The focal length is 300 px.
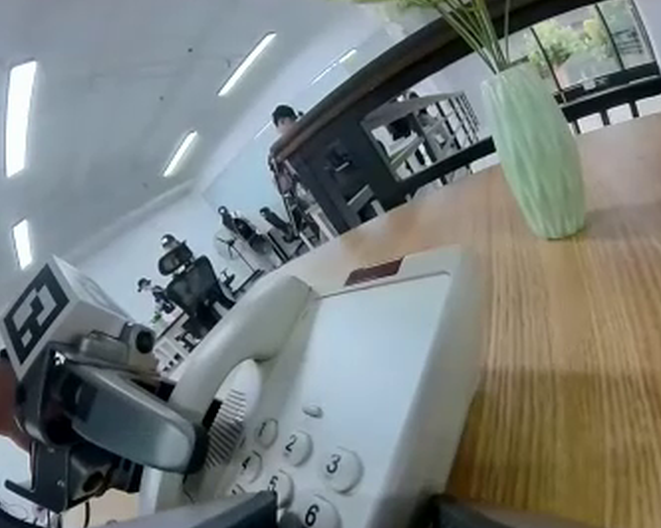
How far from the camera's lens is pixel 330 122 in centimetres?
64.1

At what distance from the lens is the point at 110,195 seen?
16.692ft

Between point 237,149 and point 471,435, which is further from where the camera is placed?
point 237,149

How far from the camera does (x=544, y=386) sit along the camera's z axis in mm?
112

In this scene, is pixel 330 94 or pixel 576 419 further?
pixel 330 94

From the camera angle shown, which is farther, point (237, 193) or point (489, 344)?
point (237, 193)

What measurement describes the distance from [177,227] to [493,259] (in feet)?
21.551

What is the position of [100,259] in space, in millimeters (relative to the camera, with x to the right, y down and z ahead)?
(-4084, -291, 4769)

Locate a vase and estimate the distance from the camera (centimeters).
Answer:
(538, 151), 17.9 centimeters

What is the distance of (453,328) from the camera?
100 millimetres

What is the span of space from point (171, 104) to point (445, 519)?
231.52 inches

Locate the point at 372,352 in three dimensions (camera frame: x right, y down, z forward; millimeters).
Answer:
(16, 34, 113)

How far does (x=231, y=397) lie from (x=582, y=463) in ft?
0.618

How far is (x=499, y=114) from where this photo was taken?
7.44 inches

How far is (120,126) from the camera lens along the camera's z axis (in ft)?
13.313

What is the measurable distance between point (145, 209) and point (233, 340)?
258.80 inches

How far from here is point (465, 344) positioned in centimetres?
10.3

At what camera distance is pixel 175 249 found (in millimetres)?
2309

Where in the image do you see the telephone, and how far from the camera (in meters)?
(354, 368), 0.114 meters
